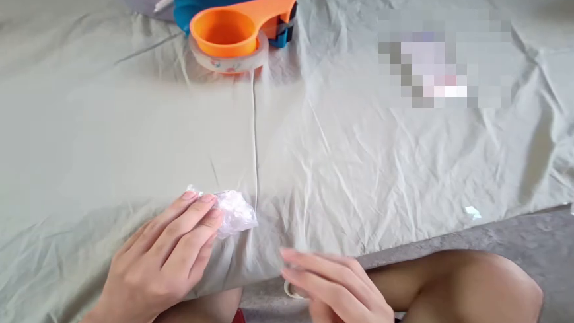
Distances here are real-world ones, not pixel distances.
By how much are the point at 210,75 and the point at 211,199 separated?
0.806ft

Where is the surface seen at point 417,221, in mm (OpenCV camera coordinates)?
(177, 108, 278)

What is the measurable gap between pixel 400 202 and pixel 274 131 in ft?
0.705

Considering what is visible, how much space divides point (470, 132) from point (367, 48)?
9.41 inches

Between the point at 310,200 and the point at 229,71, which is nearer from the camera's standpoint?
the point at 310,200

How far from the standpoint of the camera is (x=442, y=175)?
0.314 m

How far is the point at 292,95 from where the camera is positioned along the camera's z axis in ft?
1.079

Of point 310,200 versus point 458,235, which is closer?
point 310,200

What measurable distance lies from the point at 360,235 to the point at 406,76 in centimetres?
33.8

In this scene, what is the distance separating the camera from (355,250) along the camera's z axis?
0.244 meters

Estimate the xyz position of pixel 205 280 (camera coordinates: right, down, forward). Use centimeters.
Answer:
(-9.0, 17.5, 20.0)

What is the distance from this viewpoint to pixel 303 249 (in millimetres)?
233

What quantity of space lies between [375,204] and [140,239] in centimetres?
27.0

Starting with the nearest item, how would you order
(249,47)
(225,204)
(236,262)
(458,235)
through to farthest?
(225,204) < (236,262) < (249,47) < (458,235)

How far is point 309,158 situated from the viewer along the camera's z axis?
29.0cm

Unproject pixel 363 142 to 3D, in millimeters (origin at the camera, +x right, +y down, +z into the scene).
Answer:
(107, -33, 313)

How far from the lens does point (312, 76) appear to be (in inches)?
13.76

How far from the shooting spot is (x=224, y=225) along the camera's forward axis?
0.185 metres

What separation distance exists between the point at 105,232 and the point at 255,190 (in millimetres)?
182

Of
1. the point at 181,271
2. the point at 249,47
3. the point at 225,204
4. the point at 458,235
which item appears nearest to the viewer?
the point at 181,271

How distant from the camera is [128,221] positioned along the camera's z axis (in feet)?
0.713

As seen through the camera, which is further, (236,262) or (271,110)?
(271,110)

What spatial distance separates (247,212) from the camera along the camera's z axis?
196 mm
